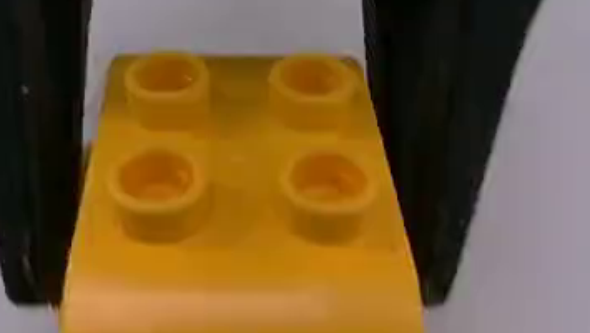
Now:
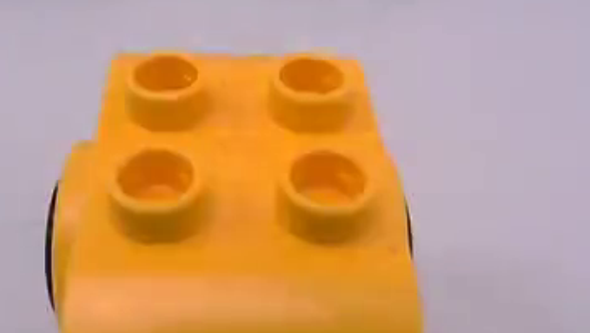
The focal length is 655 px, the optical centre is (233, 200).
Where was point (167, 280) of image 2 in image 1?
moved
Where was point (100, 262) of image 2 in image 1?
moved
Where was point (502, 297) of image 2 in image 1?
out of view
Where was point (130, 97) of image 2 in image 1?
moved
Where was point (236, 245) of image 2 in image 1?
moved
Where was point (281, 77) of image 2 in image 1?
moved
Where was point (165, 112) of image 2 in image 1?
moved
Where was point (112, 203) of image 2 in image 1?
moved
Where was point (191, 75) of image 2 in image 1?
moved
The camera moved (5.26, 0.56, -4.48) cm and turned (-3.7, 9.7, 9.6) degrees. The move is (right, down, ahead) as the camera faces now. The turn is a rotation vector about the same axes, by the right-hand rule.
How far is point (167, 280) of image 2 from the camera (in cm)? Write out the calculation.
In image 1: it moved, so can't triangulate
Depth by eye ≈ 6.3 cm
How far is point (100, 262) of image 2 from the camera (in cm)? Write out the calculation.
In image 1: it moved, so can't triangulate
Depth by eye ≈ 6.5 cm
